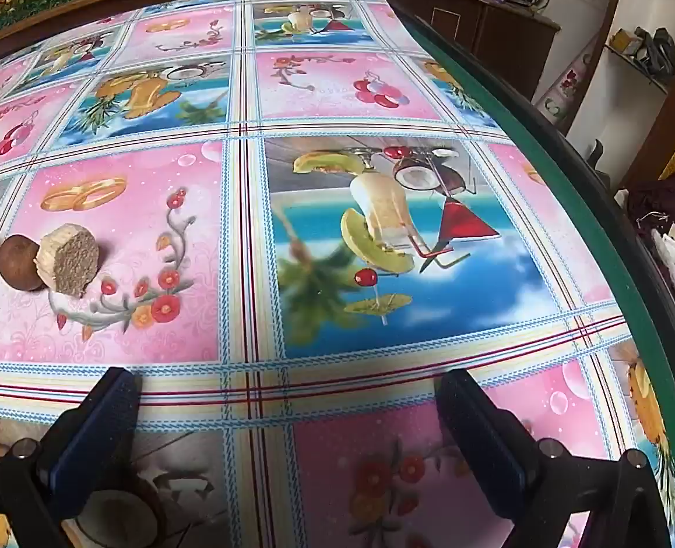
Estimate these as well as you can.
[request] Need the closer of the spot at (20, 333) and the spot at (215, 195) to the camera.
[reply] The spot at (20, 333).
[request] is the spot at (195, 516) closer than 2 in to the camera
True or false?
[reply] False.
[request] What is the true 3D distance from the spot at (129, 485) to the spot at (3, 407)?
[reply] 2.5 in.
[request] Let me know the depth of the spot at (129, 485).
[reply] 3.3 in.
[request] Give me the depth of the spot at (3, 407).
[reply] 3.3 in.
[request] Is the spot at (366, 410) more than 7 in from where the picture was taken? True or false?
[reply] False.
